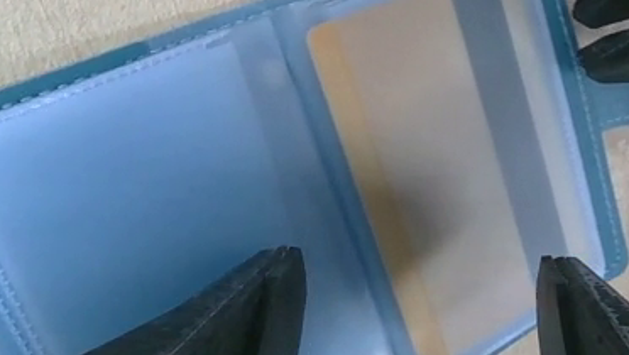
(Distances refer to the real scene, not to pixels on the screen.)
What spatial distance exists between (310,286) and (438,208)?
0.114ft

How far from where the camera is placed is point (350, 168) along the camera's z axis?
164 millimetres

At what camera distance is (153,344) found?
0.324ft

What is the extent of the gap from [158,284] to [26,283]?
0.023 metres

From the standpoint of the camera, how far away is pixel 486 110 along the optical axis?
0.171 m

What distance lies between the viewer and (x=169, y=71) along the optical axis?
0.148 m

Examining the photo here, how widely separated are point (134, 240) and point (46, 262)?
1.5 cm

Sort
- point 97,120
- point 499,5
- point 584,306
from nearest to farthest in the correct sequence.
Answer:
1. point 584,306
2. point 97,120
3. point 499,5

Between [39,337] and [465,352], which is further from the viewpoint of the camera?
[465,352]

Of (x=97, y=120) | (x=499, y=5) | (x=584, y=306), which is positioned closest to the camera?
(x=584, y=306)

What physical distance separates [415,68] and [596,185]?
0.065m

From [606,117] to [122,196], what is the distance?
125mm

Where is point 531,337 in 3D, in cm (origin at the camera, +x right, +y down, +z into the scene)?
(6.0, 4.5, 19.7)

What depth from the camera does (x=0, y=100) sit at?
14.2 centimetres

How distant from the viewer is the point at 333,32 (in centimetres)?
15.7

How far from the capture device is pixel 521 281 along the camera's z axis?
0.598 ft

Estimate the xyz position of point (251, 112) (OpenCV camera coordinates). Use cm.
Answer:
(-1.2, -1.3, 15.5)

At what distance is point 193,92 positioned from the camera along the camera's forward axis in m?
0.150

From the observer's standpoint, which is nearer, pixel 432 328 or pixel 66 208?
pixel 66 208

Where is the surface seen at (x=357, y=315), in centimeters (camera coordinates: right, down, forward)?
(1.1, 3.2, 17.0)

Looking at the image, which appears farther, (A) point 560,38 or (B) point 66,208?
(A) point 560,38

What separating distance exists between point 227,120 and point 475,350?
8.5 cm

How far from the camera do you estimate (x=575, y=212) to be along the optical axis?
186 mm
